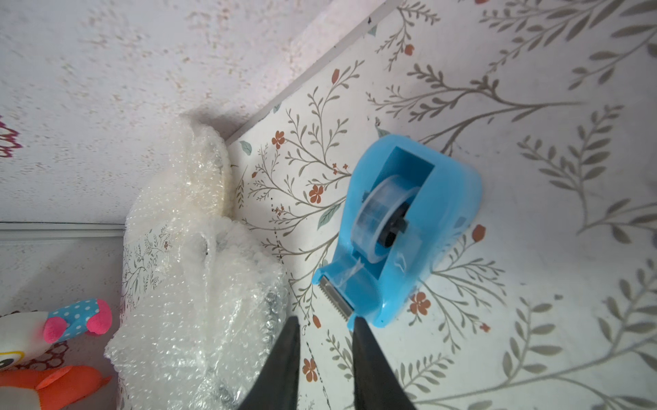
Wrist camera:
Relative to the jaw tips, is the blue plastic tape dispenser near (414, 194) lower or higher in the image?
Higher
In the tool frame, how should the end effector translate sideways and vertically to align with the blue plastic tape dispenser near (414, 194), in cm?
Right: 4.0 centimeters, up: 4.3 centimeters
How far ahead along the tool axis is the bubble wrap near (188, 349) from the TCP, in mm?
About 50 millimeters
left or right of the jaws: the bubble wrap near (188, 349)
Left
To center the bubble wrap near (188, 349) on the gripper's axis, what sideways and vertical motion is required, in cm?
Left: 11.0 centimeters, down: 9.1 centimeters
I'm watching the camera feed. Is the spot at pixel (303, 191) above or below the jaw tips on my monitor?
Above
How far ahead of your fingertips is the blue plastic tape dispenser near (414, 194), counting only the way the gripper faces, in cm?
About 3.4 centimeters
